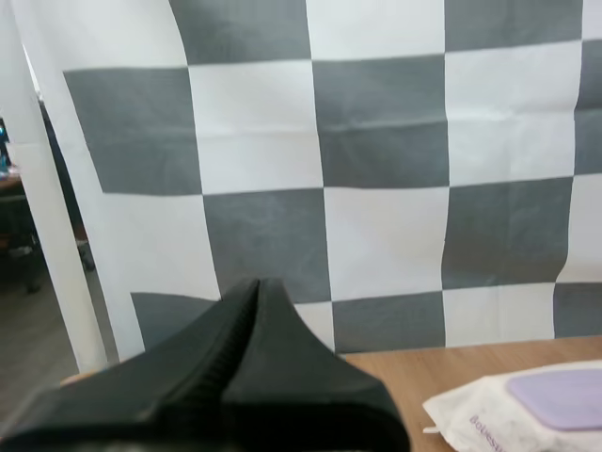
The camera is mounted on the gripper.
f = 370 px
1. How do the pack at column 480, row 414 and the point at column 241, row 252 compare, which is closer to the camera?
The pack at column 480, row 414.
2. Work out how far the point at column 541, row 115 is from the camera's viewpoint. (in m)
0.432 m.
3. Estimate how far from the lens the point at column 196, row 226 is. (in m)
0.480 m.
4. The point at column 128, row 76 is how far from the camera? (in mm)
432 mm.
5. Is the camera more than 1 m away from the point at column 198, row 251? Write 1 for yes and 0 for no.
0
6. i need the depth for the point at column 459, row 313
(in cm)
50.7 cm.
